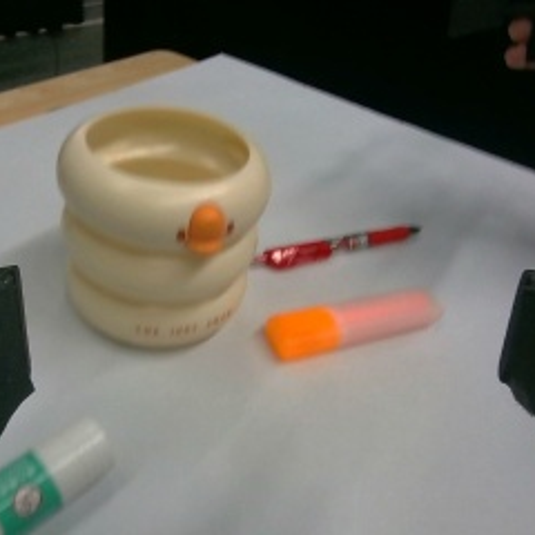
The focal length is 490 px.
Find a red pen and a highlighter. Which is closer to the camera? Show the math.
Red pen: pixel (286, 257), depth: about 32.6 cm
Highlighter: pixel (308, 331), depth: about 26.7 cm
Comparison: 26.7 < 32.6
Closer: highlighter
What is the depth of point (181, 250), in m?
0.212
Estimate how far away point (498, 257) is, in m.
0.378
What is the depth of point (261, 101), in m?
0.543
